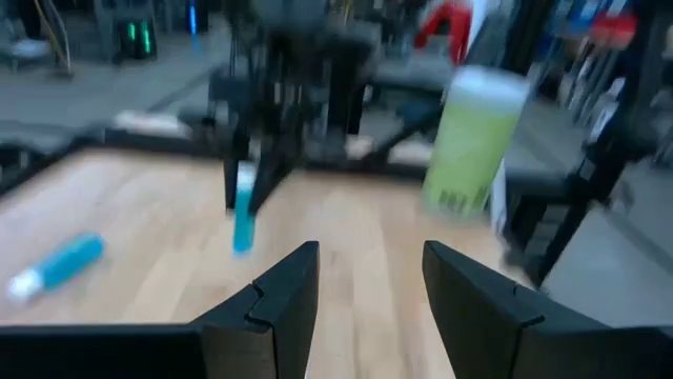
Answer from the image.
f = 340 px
Relative to where the hand is now, is the large green-and-white container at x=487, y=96 left or right?
right

how should the end effector move to reach the small blue tube at x=40, y=278, relative to itself
Report lengths in centimetres. Leave out the unit. Count left and down and forward as positive.
[31.6, 14.4, 19.6]

How far ahead of the fingertips is the large green-and-white container, measured along the gripper's pointing direction in centimetres? Leave out the unit.
38.2

